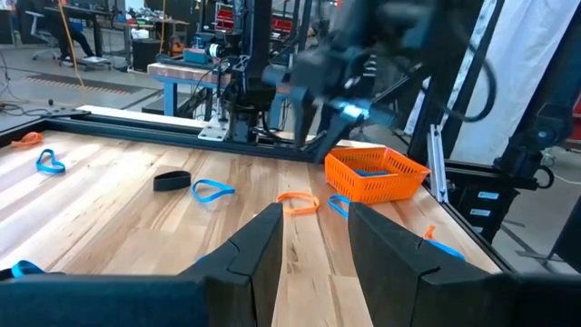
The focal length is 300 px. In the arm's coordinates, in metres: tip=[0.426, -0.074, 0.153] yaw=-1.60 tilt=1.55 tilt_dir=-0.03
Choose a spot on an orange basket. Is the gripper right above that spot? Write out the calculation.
Orange basket: pixel (369, 190)
Spot straight below the gripper: below the image
Error right in the image ~ 0.124 m
Error up in the image ~ 0.309 m
Image right, in the arm's axes = (cos(yaw), sin(yaw)) = (cos(-1.60), sin(-1.60)) = (-0.029, -1.000)
Image up, in the arm's axes = (-sin(yaw), cos(yaw)) = (1.000, -0.029)
Move = error right * image right + error up * image up = 0.124 * (-0.029, -1.000) + 0.309 * (1.000, -0.029) = (0.305, -0.133) m
Goal = tip + move = (0.426, -0.074) + (0.305, -0.133) = (0.731, -0.207) m
Distance to move = sqrt(0.305**2 + (-0.133)**2) = 0.333 m
Lined up (within 0.02 m)? 0.333 >= 0.02, so no
